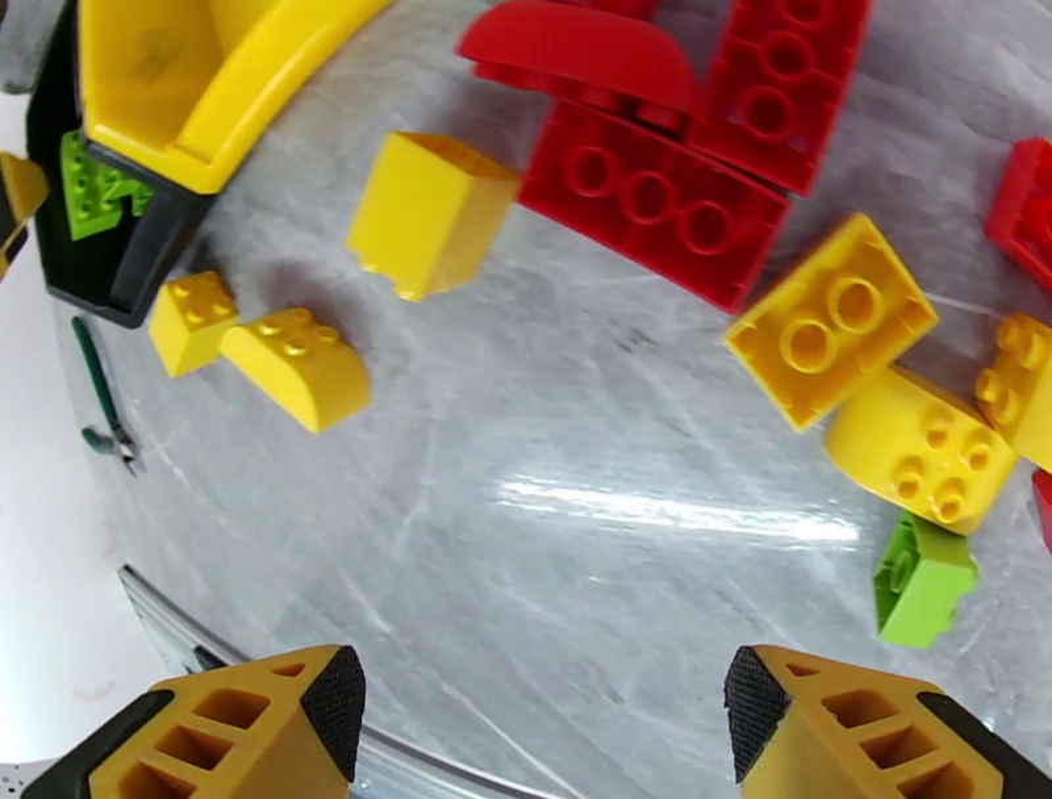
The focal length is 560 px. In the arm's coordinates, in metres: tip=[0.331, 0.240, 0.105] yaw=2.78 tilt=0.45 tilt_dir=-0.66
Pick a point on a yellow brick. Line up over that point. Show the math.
Yellow brick: at (435, 201)
Where the gripper would land: (674, 464)
Offset right in the image ≈ -0.061 m
Offset up in the image ≈ 0.080 m
Image right, in the arm's axes = (cos(yaw), sin(yaw)) = (cos(2.78), sin(2.78)) = (-0.935, 0.354)
Image up, in the arm's axes = (-sin(yaw), cos(yaw)) = (-0.354, -0.935)
Move = offset right × image right + offset up × image up = -0.061 × (-0.935, 0.354) + 0.080 × (-0.354, -0.935) = (0.029, -0.096) m
New position = tip + move = (0.331, 0.240) + (0.029, -0.096) = (0.360, 0.144) m
Distance to move = √(0.029² + (-0.096)²) = 0.100 m
Lined up before the move (within 0.02 m)? 0.100 ≥ 0.02, so no
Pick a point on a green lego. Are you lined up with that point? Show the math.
Green lego: at (926, 572)
Where the gripper would land: (674, 464)
Offset right in the image ≈ 0.081 m
Offset up in the image ≈ -0.006 m
Image right, in the arm's axes = (cos(yaw), sin(yaw)) = (cos(2.78), sin(2.78)) = (-0.935, 0.354)
Image up, in the arm's axes = (-sin(yaw), cos(yaw)) = (-0.354, -0.935)
Move = offset right × image right + offset up × image up = 0.081 × (-0.935, 0.354) + (-0.006) × (-0.354, -0.935) = (-0.074, 0.034) m
New position = tip + move = (0.331, 0.240) + (-0.074, 0.034) = (0.257, 0.274) m
Distance to move = √((-0.074)² + 0.034²) = 0.081 m
Lined up (within 0.02 m)? 0.081 ≥ 0.02, so no
